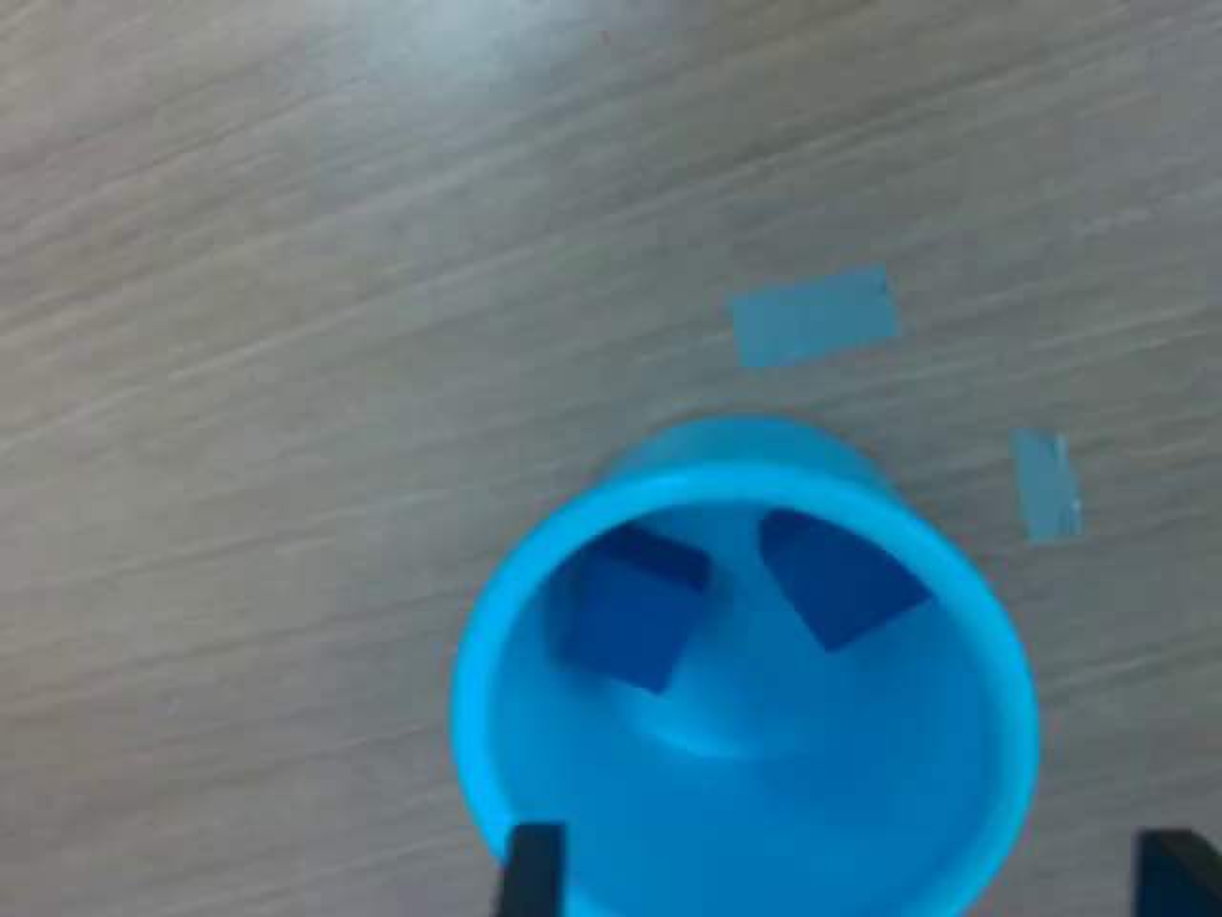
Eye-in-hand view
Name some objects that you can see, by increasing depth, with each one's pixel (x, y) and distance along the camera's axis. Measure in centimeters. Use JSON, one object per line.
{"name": "blue plastic cup", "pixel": [894, 772], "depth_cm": 24.2}
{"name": "dark blue cube", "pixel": [842, 585], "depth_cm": 24.3}
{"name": "dark blue cube", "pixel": [640, 593], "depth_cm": 24.4}
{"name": "blue tape piece", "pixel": [791, 323], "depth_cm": 25.4}
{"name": "blue tape piece", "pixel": [1051, 505], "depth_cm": 25.8}

